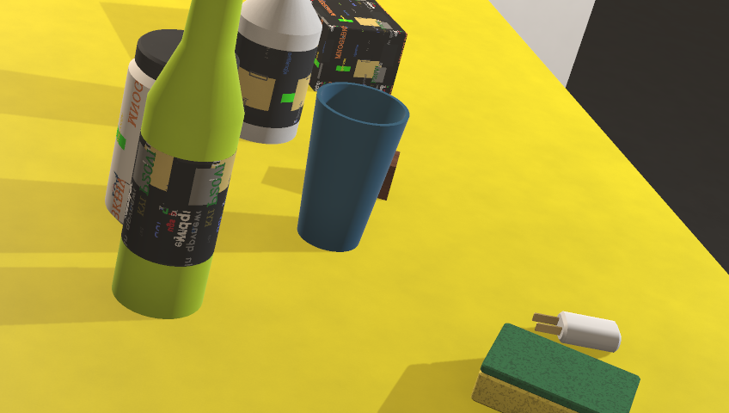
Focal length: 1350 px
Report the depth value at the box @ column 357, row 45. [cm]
123.0 centimetres.
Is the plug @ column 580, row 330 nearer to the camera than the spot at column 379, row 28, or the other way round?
The plug @ column 580, row 330.
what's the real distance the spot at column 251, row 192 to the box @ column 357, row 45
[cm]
24.6 centimetres.
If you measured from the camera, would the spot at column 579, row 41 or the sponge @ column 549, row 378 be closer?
The sponge @ column 549, row 378.
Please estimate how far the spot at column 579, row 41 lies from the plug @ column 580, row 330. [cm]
229.3 centimetres.
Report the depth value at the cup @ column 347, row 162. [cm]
94.9 centimetres.
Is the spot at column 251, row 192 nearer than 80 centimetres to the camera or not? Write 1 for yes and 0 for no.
0
